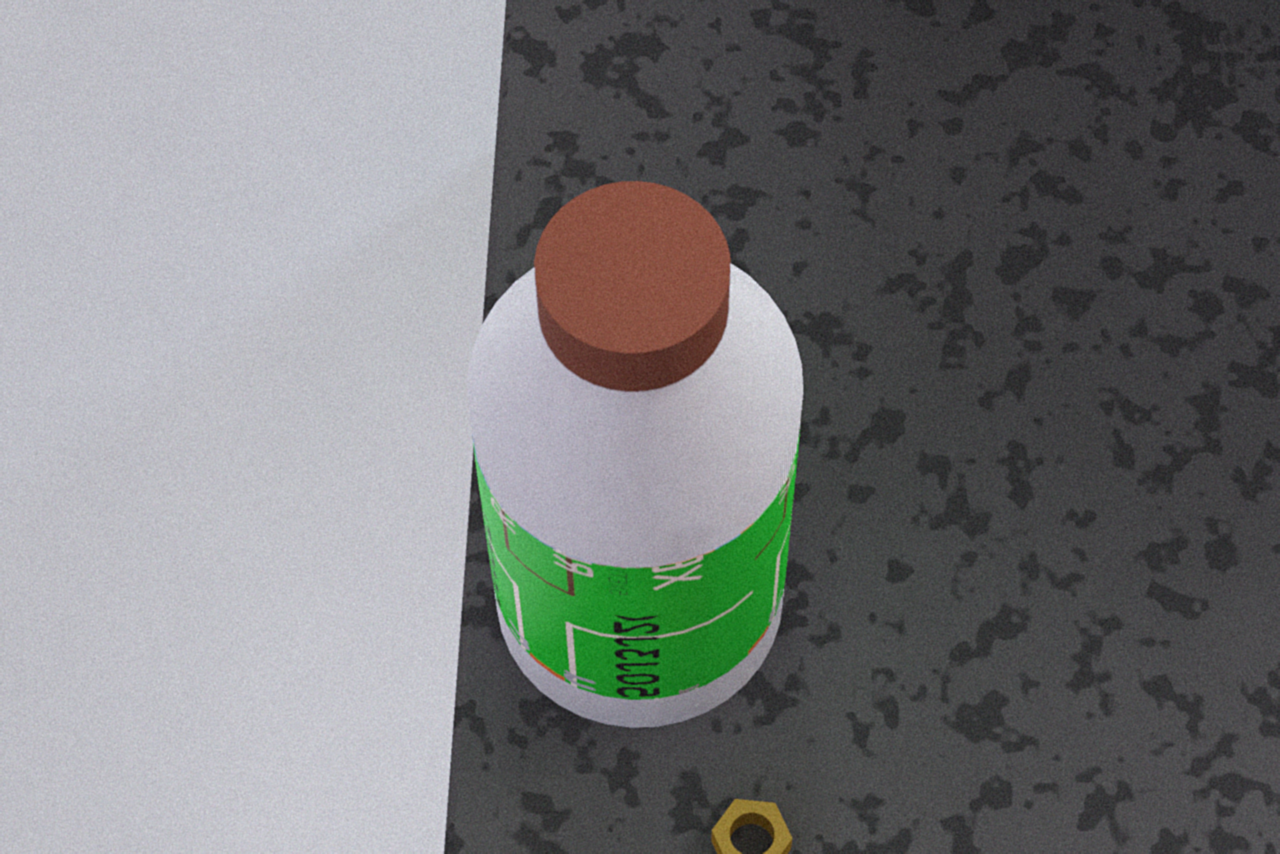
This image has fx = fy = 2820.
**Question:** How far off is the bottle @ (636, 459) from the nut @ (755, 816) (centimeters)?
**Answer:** approximately 10.3 cm

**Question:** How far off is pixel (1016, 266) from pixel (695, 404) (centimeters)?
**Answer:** approximately 15.4 cm

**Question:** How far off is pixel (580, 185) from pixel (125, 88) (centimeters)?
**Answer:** approximately 102.0 cm

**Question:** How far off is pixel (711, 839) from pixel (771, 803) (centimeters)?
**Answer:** approximately 1.3 cm

